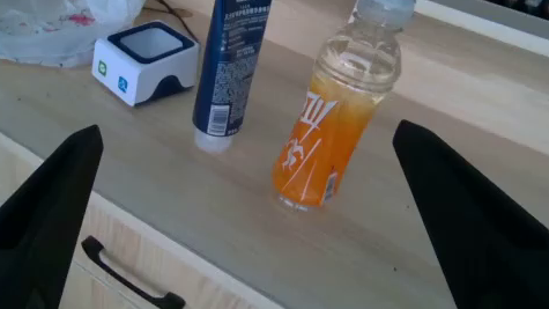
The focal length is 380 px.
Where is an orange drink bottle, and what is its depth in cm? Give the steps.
Location: (336, 98)
Endpoints: (313, 71), (376, 107)
Apparent span = √((376 - 313)² + (107 - 71)²) = 73 px
Physical span ≈ 6.0 cm
Distance from the camera = focal length × physical span / apparent span = 380 × 6.0 / 73 = 31.2 cm
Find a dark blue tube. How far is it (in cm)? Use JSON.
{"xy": [232, 52], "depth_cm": 36.7}
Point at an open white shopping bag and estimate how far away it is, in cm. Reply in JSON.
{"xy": [16, 1], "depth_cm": 65.7}
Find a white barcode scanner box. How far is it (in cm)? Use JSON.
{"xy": [146, 60], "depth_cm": 46.9}
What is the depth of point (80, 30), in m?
0.557
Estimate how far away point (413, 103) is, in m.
0.635
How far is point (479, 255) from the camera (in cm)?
8.2
